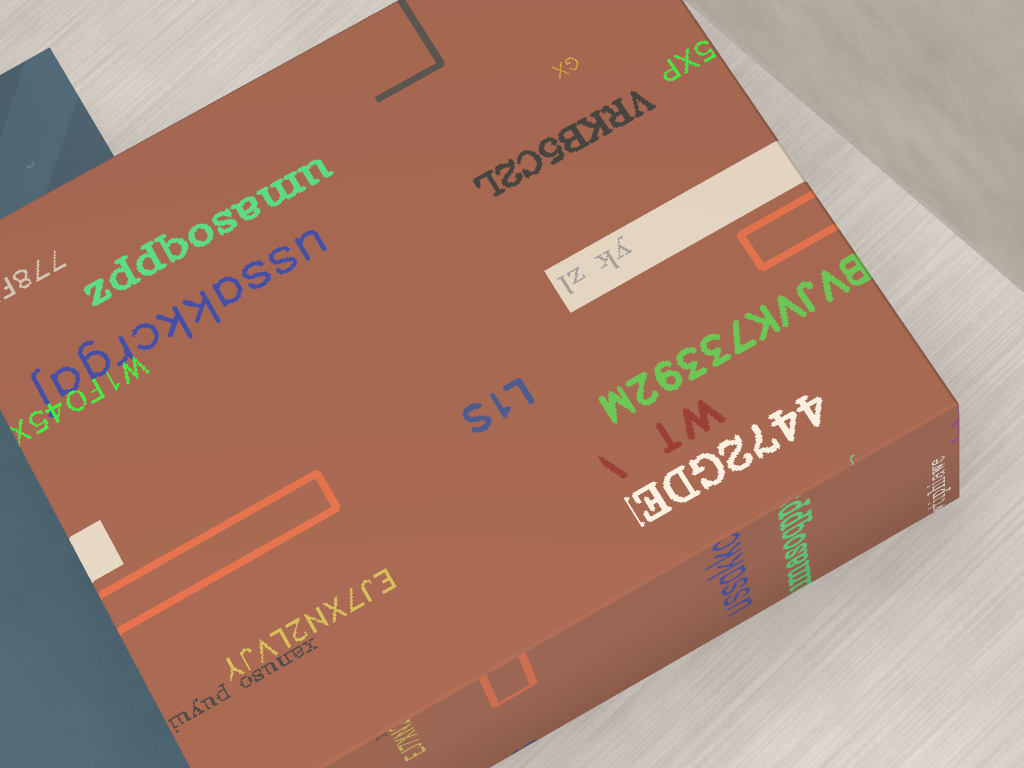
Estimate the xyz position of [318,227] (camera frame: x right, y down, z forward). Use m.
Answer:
(-0.048, -0.039, 0.793)

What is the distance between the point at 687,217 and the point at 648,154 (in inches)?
0.79

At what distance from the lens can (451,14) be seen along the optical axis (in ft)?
2.665

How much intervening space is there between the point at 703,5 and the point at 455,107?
479mm

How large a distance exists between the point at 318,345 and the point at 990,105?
15.52 inches

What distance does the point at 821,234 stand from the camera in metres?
0.775

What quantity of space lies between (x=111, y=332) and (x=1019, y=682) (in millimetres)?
239

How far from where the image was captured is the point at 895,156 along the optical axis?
1.215 metres

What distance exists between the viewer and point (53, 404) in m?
0.784

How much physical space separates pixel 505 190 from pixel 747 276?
6.5 cm

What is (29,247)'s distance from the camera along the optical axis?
802 millimetres

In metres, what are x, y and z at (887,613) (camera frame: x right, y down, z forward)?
(0.094, 0.057, 0.802)

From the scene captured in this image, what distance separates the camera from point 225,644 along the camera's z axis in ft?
2.472

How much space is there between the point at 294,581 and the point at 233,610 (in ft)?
0.052

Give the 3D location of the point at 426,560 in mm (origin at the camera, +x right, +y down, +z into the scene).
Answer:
(-20, 41, 755)

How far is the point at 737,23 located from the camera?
1248mm

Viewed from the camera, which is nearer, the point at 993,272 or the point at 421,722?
the point at 421,722

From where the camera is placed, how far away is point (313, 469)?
76.8 cm

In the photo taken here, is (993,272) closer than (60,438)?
No

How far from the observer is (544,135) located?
0.795m
